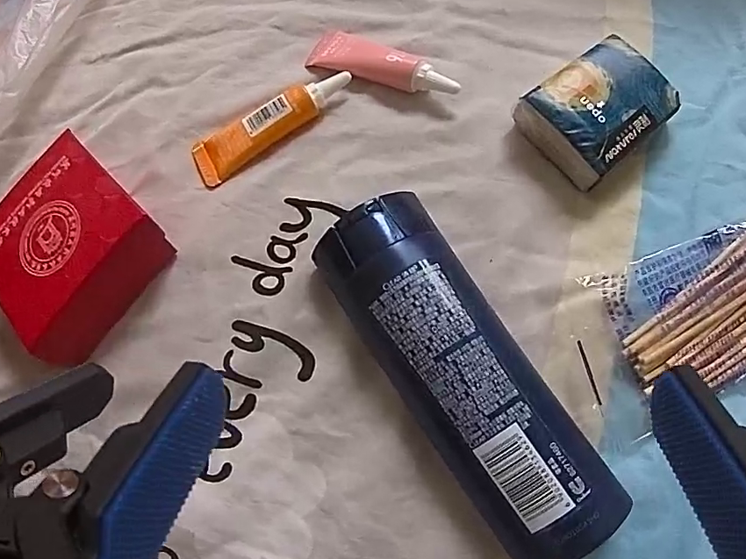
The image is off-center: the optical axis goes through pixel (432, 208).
**Question:** Using the camera axes x right, y down, z forward, what are the x, y, z coordinates of the small blue packet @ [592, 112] in cm?
**Answer:** (6.2, -4.2, 20.2)

**Question:** Can you work out the 3D position of the pink tube relative to the camera? Please use x right, y down, z forward and give the numbers in cm.
**Answer:** (-2.7, -6.9, 22.6)

**Question:** so where's the dark blue bottle relative to the camera? x, y, z please, in cm, axes x right, y down, z forward.
**Answer:** (2.3, 6.6, 14.4)

